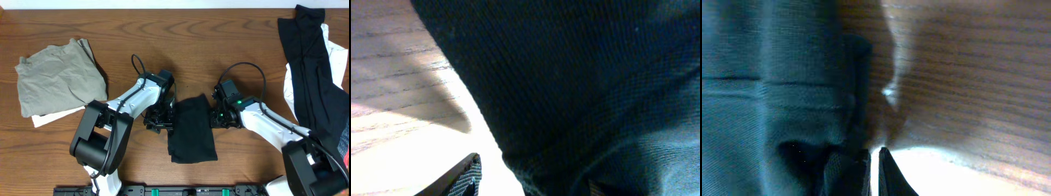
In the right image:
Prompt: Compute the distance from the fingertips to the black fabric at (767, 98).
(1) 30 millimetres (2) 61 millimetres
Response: 2

